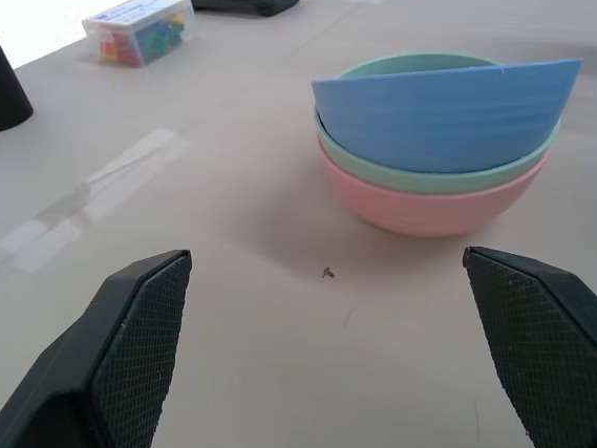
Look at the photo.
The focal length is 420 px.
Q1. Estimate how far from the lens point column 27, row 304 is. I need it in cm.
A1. 25.6 cm

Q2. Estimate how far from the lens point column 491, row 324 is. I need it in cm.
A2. 9.1 cm

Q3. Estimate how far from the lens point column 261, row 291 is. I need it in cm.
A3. 23.9 cm

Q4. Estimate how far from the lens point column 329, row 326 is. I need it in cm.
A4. 21.6 cm

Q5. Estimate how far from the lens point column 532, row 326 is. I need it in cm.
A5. 7.5 cm

